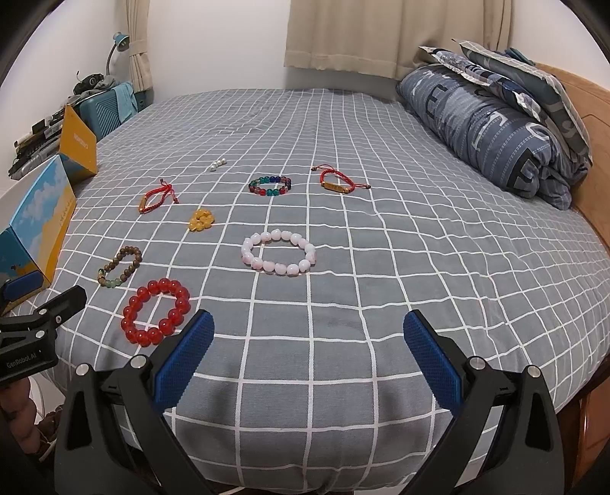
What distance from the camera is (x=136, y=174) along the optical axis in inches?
15.26

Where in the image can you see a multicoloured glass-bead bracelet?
[269, 186]

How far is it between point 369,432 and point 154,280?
0.24 meters

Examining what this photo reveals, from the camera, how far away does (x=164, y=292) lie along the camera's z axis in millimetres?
198

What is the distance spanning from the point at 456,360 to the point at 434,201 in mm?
348

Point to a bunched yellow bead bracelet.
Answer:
[200, 220]

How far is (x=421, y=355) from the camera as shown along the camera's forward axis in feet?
0.29

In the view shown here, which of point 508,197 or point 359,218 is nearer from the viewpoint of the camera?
point 359,218

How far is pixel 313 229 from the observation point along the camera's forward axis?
279 millimetres

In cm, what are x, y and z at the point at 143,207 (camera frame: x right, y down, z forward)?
(-26.0, -6.3, 29.1)

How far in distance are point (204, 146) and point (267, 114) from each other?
0.40 metres

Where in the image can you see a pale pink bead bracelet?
[278, 252]

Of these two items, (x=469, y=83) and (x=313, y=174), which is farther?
(x=469, y=83)

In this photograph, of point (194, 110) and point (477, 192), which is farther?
point (194, 110)

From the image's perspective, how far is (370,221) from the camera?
0.987 ft

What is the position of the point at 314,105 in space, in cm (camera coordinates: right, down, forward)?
(1.1, -60.7, 87.1)

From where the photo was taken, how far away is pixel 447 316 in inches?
7.64

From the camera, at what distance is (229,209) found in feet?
0.98

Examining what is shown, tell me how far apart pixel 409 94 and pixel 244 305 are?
1.14m

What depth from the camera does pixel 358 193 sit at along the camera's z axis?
35.3cm
